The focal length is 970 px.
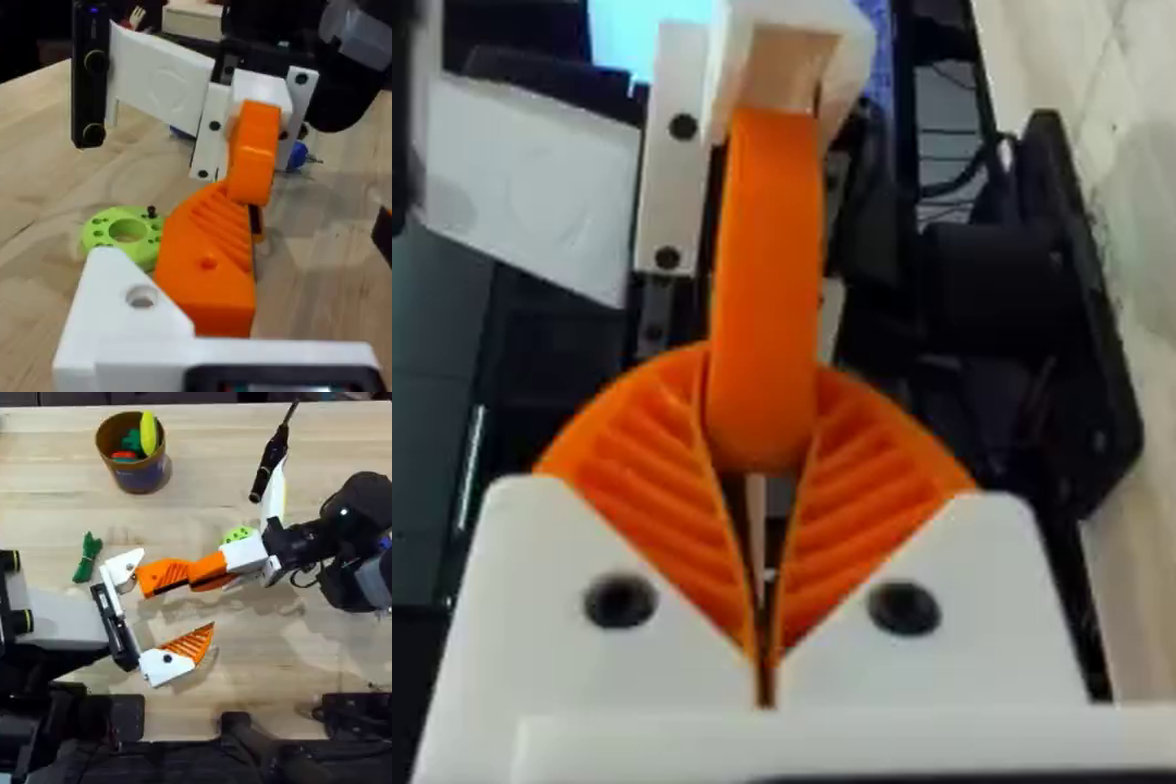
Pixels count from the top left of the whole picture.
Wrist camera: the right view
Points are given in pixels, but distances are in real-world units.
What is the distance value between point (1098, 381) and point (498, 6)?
3752mm

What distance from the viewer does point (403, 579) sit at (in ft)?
9.978

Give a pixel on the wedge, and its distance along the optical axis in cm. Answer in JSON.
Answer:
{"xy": [762, 257], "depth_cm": 14.8}

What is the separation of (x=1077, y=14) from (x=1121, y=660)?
0.978ft

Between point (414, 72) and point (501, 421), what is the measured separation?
328.6cm

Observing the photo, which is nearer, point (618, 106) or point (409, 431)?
point (618, 106)

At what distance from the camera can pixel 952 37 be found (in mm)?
984

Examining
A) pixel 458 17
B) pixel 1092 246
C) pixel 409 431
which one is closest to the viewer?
pixel 1092 246

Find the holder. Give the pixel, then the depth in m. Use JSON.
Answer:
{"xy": [786, 48], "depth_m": 0.228}

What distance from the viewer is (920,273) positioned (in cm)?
42.4

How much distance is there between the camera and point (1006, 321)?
1.389 ft

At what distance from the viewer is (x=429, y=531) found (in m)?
3.131

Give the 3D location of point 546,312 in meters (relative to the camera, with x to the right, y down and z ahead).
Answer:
(-0.923, -0.308, 3.690)

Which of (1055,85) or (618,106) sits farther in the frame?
(1055,85)

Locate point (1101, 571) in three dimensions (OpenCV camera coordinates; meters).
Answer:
(0.130, 0.074, 0.409)

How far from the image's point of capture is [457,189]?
12.77 inches

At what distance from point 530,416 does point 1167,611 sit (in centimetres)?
330.9

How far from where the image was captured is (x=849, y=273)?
1.247ft

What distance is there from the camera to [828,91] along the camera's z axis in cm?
23.7
